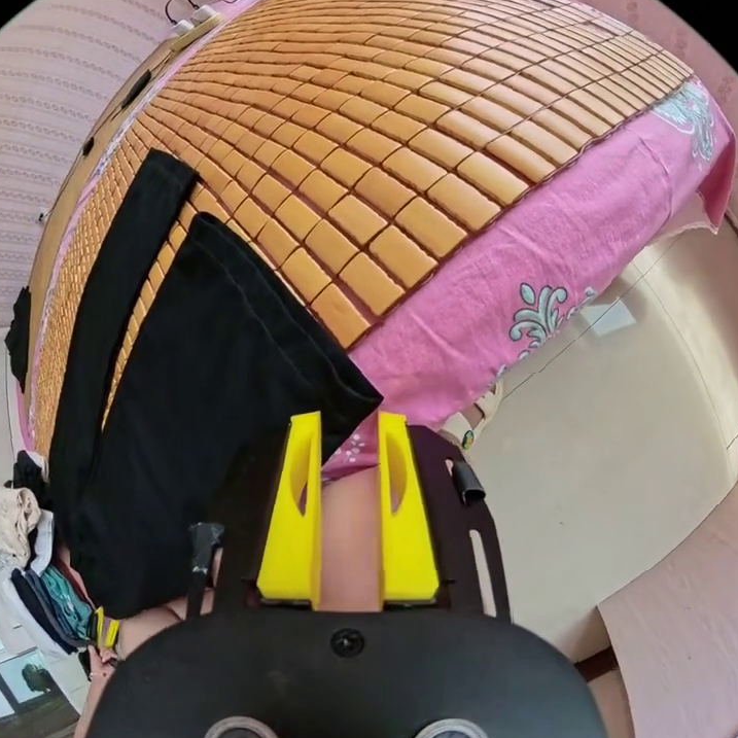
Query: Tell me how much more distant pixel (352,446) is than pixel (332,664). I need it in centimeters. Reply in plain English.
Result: I'd say 17.3cm.
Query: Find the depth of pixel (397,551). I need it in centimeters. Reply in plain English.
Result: Pixel (397,551) sits about 6.1cm away.
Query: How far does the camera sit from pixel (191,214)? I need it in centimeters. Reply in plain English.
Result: Close to 26.5cm.
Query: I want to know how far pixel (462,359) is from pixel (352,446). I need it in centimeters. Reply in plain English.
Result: Around 9.8cm.
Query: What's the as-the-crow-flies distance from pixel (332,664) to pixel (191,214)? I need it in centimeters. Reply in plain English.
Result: Around 37.4cm, point to point.
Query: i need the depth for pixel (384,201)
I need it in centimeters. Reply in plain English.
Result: Maybe 18.3cm.
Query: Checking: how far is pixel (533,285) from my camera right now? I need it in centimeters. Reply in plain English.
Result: Pixel (533,285) sits about 16.8cm away.
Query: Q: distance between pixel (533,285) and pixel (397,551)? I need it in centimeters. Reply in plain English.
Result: It comes to 17.5cm.
